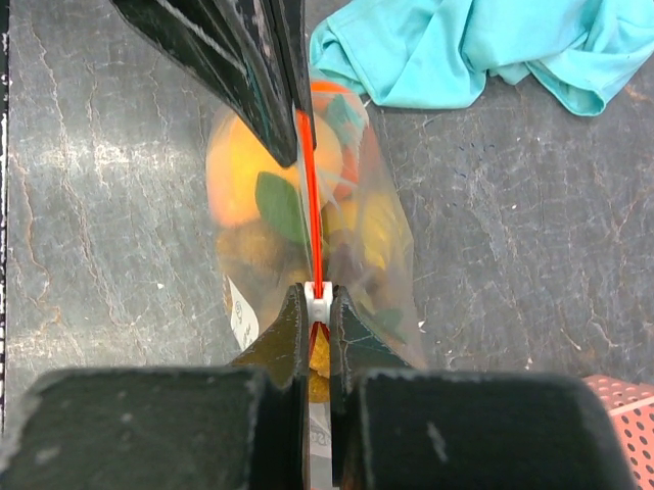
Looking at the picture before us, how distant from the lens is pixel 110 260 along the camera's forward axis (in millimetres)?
347

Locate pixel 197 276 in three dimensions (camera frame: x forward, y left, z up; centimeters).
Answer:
(35.9, 11.6, -2.7)

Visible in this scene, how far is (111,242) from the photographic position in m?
0.347

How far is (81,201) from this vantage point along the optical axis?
13.54 inches

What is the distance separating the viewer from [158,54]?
1.174ft

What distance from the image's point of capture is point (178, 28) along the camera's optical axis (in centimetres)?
12.9

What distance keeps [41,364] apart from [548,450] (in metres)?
0.410

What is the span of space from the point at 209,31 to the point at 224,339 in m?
0.291

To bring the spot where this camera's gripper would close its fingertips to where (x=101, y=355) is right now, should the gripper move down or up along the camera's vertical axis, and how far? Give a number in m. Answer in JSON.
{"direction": "down", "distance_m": 0.078}

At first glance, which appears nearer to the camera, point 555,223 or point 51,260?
point 51,260

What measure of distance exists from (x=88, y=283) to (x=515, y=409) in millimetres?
383

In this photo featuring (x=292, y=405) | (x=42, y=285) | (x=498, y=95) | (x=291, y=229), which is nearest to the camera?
(x=292, y=405)

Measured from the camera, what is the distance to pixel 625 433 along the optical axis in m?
0.408

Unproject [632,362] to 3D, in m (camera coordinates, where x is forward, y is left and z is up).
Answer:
(0.436, -0.337, -0.129)

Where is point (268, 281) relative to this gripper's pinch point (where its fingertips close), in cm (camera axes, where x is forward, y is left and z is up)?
(2.6, 2.4, 0.1)

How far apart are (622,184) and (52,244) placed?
578 millimetres

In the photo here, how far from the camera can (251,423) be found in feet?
0.105

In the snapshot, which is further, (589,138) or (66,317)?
(589,138)

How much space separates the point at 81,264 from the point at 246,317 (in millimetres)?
230

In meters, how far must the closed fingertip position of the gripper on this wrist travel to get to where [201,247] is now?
0.239

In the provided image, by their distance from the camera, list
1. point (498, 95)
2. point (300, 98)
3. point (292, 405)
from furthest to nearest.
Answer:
point (498, 95), point (300, 98), point (292, 405)

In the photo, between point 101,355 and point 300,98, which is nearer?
point 300,98

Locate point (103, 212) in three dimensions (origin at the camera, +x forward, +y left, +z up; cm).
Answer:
(34.7, 19.5, 2.9)

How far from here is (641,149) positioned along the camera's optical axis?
1.461ft

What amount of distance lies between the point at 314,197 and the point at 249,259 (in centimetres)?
6.6

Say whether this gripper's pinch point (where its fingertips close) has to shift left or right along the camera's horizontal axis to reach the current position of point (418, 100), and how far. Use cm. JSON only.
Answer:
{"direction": "right", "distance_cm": 9.0}

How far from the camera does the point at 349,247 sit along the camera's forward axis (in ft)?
0.500
